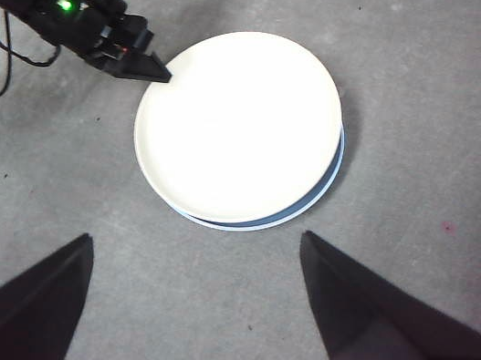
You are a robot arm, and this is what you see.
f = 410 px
What is the distance that the fingertips are from the matte cream-white round plate near (236, 138), in inches? Leave out the unit.
11.7
